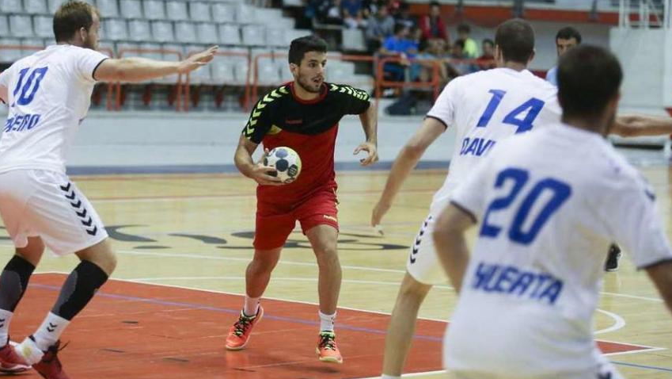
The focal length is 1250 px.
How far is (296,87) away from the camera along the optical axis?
744cm

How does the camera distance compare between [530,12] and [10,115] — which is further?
[530,12]

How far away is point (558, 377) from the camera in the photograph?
331cm

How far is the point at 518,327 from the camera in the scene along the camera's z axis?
3.33 meters

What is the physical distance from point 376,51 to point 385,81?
0.70 m

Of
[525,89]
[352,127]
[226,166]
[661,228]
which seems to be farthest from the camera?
[352,127]

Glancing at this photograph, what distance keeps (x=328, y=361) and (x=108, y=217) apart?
7.82m

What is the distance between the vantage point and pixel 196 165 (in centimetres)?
2192

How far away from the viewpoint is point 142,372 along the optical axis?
6.67 metres

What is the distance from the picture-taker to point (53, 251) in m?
6.12

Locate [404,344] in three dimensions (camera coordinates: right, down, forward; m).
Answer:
(0.31, 0.71, 5.78)

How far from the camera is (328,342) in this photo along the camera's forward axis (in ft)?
23.3

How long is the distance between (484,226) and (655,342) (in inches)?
192

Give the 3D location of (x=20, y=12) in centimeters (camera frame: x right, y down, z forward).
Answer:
(-612, -343, 2425)

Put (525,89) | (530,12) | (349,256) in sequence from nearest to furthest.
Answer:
(525,89)
(349,256)
(530,12)

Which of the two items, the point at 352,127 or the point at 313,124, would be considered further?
the point at 352,127

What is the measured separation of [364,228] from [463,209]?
1064 centimetres

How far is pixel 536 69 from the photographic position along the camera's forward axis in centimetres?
3488

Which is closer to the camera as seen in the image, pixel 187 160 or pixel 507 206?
pixel 507 206

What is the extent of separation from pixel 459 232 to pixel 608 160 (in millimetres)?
463

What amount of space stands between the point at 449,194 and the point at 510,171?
2381 millimetres

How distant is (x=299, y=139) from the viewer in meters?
7.46

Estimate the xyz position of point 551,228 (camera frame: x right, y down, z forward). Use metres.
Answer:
(0.57, 0.10, 3.32)
